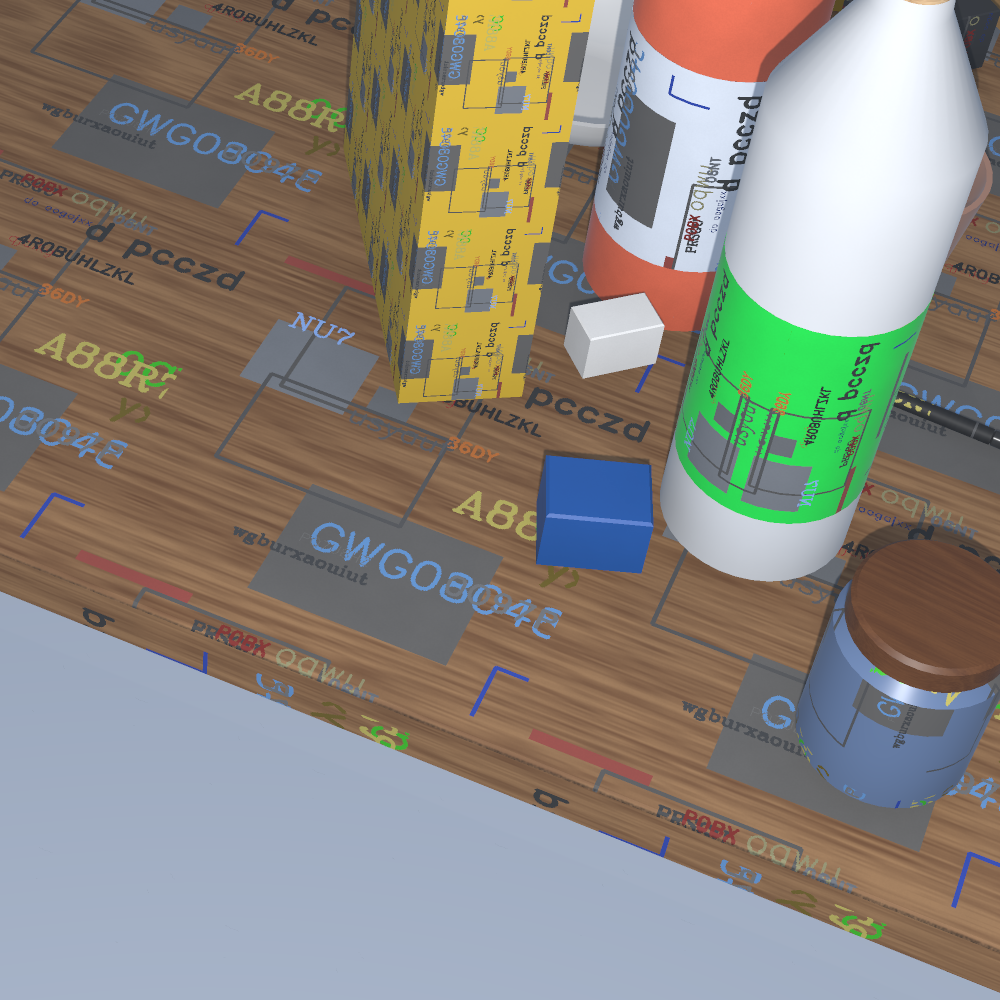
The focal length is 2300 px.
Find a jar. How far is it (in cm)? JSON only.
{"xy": [904, 675], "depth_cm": 89.4}
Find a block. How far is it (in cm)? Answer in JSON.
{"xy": [594, 514], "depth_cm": 99.9}
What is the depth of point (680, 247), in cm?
109.0
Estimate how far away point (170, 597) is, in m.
0.99
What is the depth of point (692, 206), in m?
1.07
